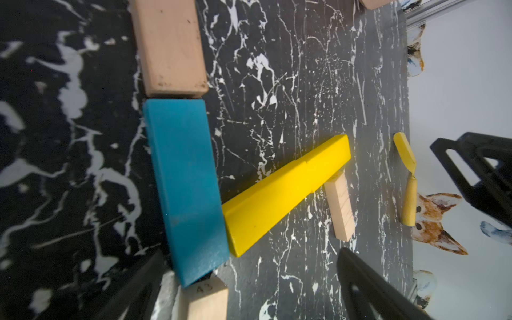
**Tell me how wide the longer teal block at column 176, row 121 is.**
About 2.9 centimetres.

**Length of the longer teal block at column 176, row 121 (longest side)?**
About 8.7 centimetres.

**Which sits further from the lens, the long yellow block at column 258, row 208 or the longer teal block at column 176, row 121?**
The long yellow block.

